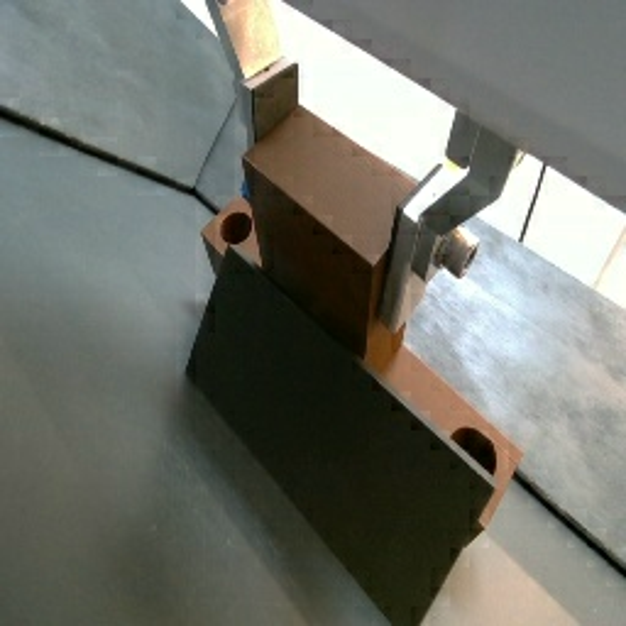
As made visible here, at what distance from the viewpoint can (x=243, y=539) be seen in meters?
0.119

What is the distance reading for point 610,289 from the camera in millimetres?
613

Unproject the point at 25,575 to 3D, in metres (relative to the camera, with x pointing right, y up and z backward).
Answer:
(-0.059, -0.041, -0.080)

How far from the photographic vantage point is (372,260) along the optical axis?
0.117 m

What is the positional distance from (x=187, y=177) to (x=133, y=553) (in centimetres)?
43.3

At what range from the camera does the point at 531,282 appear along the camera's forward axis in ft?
1.288

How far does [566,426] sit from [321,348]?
290 mm

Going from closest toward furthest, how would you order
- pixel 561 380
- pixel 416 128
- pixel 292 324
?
pixel 292 324, pixel 561 380, pixel 416 128

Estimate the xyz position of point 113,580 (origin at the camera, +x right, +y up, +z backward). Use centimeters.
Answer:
(-4.5, -4.7, -8.9)

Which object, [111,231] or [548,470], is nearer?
[111,231]

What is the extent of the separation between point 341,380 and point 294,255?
3.8cm

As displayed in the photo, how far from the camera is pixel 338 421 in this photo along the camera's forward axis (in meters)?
0.136

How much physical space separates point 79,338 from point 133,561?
0.082 meters

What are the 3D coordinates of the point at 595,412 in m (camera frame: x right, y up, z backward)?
(0.251, -0.063, -0.328)

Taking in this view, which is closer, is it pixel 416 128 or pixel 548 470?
pixel 548 470

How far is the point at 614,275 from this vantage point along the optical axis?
617 millimetres

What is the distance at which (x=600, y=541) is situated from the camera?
11.15 inches

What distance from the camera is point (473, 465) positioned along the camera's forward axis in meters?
0.115

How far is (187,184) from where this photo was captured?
0.478 metres

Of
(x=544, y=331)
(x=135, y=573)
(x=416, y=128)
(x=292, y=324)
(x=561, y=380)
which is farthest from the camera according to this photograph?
(x=416, y=128)

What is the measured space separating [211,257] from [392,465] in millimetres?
150

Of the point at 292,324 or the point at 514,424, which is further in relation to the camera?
the point at 514,424
